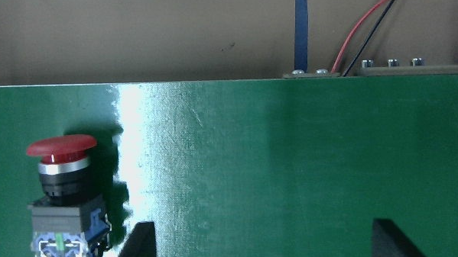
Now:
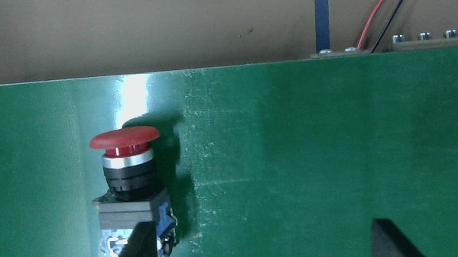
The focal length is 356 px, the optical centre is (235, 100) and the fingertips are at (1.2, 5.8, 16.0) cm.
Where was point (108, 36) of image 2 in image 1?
[94, 43]
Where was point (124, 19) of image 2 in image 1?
[110, 27]
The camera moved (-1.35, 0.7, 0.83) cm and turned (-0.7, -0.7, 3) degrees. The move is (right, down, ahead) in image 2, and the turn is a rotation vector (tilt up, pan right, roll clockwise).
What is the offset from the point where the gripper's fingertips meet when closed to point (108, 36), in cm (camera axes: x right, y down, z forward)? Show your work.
Same point in image 1: (94, 43)
Lens distortion: small
Corrected for the turn = (94, 43) rotated by (0.7, 0.7, -3) degrees = (96, 46)
Parallax in x = 96 − 108 = -12 px
Pixels from centre = 96 − 235 = -139 px
Depth = (focal length × move right − pixels from centre × move ahead) / parallax = (356 × (-1.35) − (-139) × 0.83) / (-12) = (-480.6 − (-115.37)) / (-12) = -365.23 / (-12) = 30.4 cm
Right of the camera = (x − centre x) × depth / focal length = (108 − 235) × 30.4 / 356 = -10.8 cm
Down from the camera = (y − centre y) × depth / focal length = (36 − 100) × 30.4 / 356 = -5.5 cm
From the fingertips = (right, down, depth) − fingertips = (-10.8, -5.5, 30.4) − (1.2, 5.8, 16.0) = (-12.0, -11.3, 14.4) cm
Is that point where the fingertips would close? no
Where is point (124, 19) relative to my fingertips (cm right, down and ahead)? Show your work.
Same point in image 1: (110, 27)
Lens distortion: small
Corrected for the turn = (110, 27) rotated by (0.7, 0.7, -3) degrees = (111, 29)
Parallax in x = 111 − 124 = -13 px
Pixels from centre = 111 − 235 = -124 px
Depth = (focal length × move right − pixels from centre × move ahead) / parallax = (356 × (-1.35) − (-124) × 0.83) / (-13) = (-480.6 − (-102.92)) / (-13) = -377.68 / (-13) = 29.1 cm
Right of the camera = (x − centre x) × depth / focal length = (124 − 235) × 29.1 / 356 = -9.1 cm
Down from the camera = (y − centre y) × depth / focal length = (19 − 100) × 29.1 / 356 = -6.6 cm
From the fingertips = (right, down, depth) − fingertips = (-9.1, -6.6, 29.1) − (1.2, 5.8, 16.0) = (-10.3, -12.4, 13.1) cm
Is that point where the fingertips would close? no
